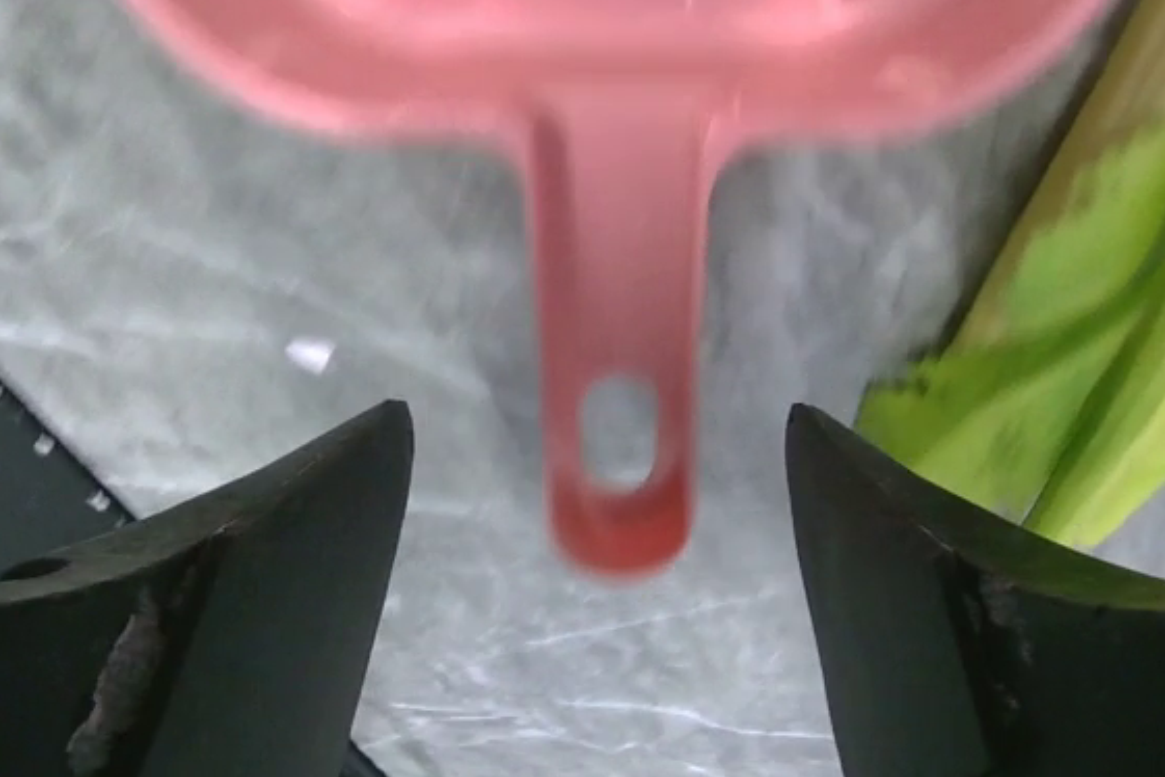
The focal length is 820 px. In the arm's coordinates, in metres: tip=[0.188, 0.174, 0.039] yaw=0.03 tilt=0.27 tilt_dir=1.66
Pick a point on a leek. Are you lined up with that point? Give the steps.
Leek: at (1105, 308)
Going straight down, the gripper lands at: (596, 409)
Offset right in the image ≈ 0.088 m
Offset up in the image ≈ 0.022 m
Image right, in the arm's axes = (cos(yaw), sin(yaw)) = (cos(0.03), sin(0.03)) = (1.000, 0.030)
Image up, in the arm's axes = (-sin(yaw), cos(yaw)) = (-0.030, 1.000)
Move = offset right × image right + offset up × image up = 0.088 × (1.000, 0.030) + 0.022 × (-0.030, 1.000) = (0.087, 0.025) m
Target = tip + move = (0.188, 0.174) + (0.087, 0.025) = (0.275, 0.199) m
Distance to move = √(0.087² + 0.025²) = 0.091 m
Lined up (within 0.02 m)? 0.091 ≥ 0.02, so no
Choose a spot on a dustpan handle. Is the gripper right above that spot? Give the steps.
Dustpan handle: at (619, 308)
Going straight down, the gripper lands at: (596, 409)
Offset right in the image ≈ 0.005 m
Offset up in the image ≈ 0.022 m
Image right, in the arm's axes = (cos(yaw), sin(yaw)) = (cos(0.03), sin(0.03)) = (1.000, 0.030)
Image up, in the arm's axes = (-sin(yaw), cos(yaw)) = (-0.030, 1.000)
Move = offset right × image right + offset up × image up = 0.005 × (1.000, 0.030) + 0.022 × (-0.030, 1.000) = (0.004, 0.022) m
Target = tip + move = (0.188, 0.174) + (0.004, 0.022) = (0.192, 0.196) m
Distance to move = √(0.004² + 0.022²) = 0.022 m
Lined up (within 0.02 m)? 0.022 ≥ 0.02, so no
